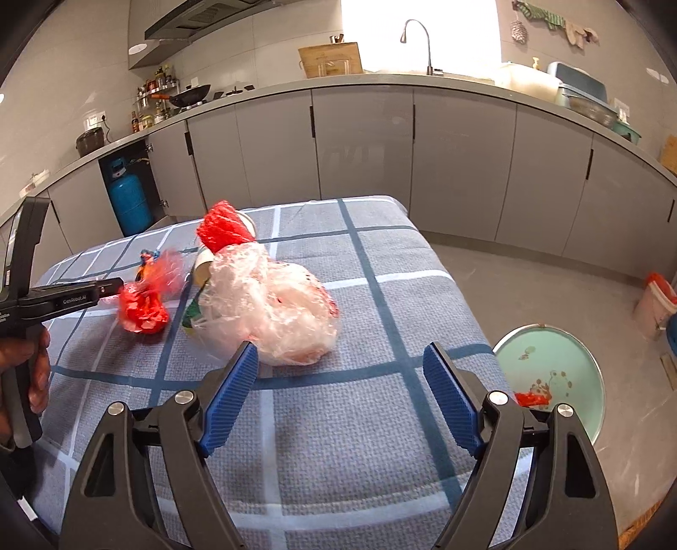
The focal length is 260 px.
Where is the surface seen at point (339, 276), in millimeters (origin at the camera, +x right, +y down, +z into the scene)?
(1, -2, 277)

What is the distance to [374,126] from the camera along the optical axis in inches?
37.02

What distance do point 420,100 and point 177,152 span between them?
4.661 feet

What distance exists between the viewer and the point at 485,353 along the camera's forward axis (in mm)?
186

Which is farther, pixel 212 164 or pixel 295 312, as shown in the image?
pixel 212 164

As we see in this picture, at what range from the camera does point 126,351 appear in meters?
0.198

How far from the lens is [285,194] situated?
1282mm

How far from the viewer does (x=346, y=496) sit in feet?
0.371

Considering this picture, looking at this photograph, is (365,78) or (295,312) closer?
(295,312)

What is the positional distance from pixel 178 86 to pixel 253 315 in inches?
99.65

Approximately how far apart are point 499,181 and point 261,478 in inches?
46.64

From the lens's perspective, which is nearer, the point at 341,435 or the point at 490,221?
the point at 341,435

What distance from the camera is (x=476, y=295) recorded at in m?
0.934

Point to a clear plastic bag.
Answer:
(279,313)

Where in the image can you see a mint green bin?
(563, 381)

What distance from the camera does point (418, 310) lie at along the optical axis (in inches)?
9.07

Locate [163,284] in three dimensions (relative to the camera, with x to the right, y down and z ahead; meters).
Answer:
(-0.188, 0.007, 0.235)

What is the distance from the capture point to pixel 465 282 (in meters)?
0.992

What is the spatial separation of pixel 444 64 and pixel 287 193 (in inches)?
46.98
